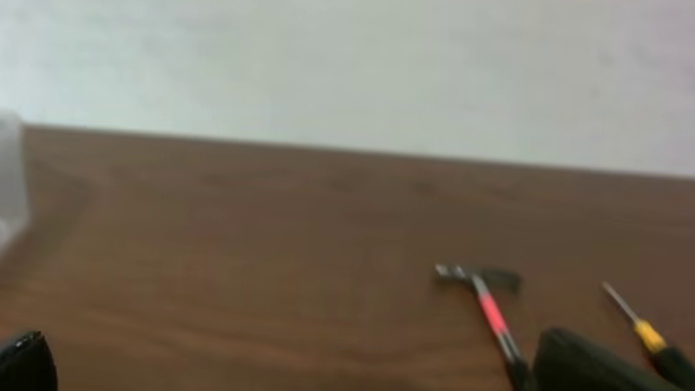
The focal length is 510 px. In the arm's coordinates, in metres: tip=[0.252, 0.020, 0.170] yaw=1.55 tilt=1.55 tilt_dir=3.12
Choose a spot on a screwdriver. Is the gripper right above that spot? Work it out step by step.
Screwdriver: pixel (675, 368)
Going straight down, the gripper lands: below the image
Offset right in the image ≈ 0.248 m
Offset up in the image ≈ 0.168 m
Image right, in the arm's axes = (cos(yaw), sin(yaw)) = (cos(1.55), sin(1.55)) = (0.021, 1.000)
Image up, in the arm's axes = (-sin(yaw), cos(yaw)) = (-1.000, 0.021)
Move = offset right * image right + offset up * image up = 0.248 * (0.021, 1.000) + 0.168 * (-1.000, 0.021) = (-0.163, 0.252) m
Target = tip + move = (0.252, 0.020) + (-0.163, 0.252) = (0.089, 0.272) m
Length of the move = sqrt((-0.163)^2 + 0.252^2) = 0.300 m
Lined up (within 0.02 m)? 0.300 >= 0.02, so no
